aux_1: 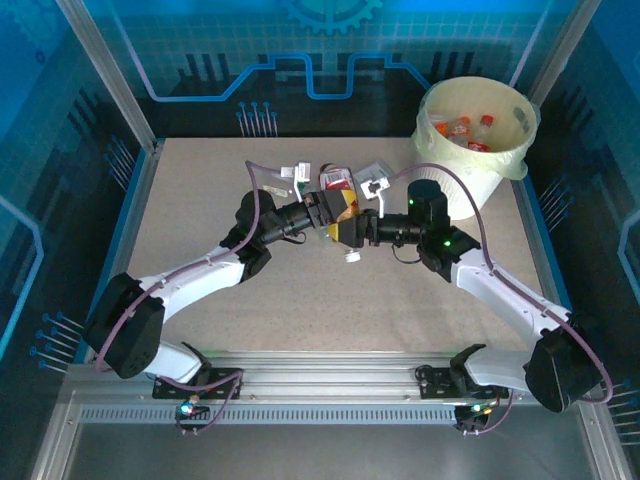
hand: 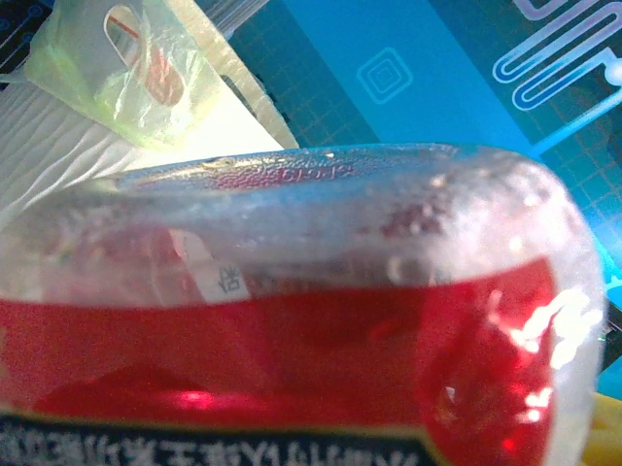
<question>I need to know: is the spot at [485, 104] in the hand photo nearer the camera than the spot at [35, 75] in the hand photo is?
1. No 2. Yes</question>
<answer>1. No</answer>
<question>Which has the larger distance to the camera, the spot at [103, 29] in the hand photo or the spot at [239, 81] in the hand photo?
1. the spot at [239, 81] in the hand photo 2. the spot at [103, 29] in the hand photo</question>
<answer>1. the spot at [239, 81] in the hand photo</answer>
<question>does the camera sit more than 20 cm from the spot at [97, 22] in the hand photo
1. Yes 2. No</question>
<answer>1. Yes</answer>
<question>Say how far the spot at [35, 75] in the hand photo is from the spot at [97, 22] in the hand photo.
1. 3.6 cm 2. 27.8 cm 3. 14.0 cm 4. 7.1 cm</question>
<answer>4. 7.1 cm</answer>
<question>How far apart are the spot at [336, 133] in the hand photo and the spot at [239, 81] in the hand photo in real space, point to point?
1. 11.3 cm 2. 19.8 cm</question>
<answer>2. 19.8 cm</answer>
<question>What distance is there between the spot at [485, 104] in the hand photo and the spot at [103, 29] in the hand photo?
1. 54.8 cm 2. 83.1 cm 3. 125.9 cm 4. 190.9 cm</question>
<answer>1. 54.8 cm</answer>
